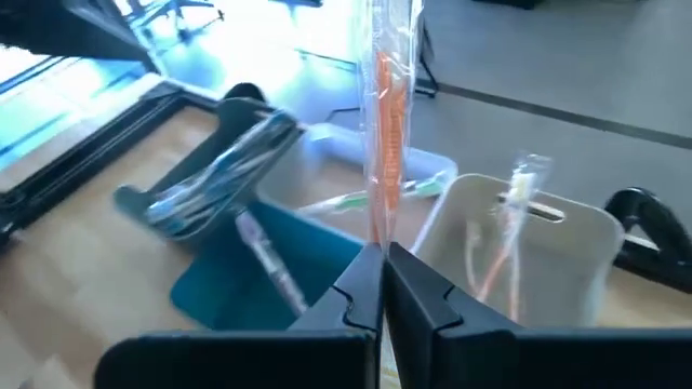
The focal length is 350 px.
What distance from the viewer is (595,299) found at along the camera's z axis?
26.1 cm

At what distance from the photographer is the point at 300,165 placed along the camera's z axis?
1.405ft

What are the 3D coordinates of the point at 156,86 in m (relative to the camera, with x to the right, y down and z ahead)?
(-0.369, -0.201, 0.650)

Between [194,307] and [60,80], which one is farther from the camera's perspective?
[60,80]

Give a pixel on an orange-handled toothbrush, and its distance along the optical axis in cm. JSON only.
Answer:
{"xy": [386, 98], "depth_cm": 11.7}

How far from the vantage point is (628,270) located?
1.067ft

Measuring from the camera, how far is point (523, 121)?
1.67 m

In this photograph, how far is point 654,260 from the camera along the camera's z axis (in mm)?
312

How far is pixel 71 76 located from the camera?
2707 millimetres

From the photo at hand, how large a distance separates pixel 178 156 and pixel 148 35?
3.20m

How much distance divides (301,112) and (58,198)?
1570mm

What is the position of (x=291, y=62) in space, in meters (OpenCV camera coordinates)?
(-0.421, -0.905, 2.386)

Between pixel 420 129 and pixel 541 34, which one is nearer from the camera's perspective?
pixel 420 129

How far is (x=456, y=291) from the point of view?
0.236 ft

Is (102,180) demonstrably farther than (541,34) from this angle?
No

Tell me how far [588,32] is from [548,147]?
3.468 feet

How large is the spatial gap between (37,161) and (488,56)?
2.13 meters

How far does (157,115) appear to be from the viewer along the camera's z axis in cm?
59.5
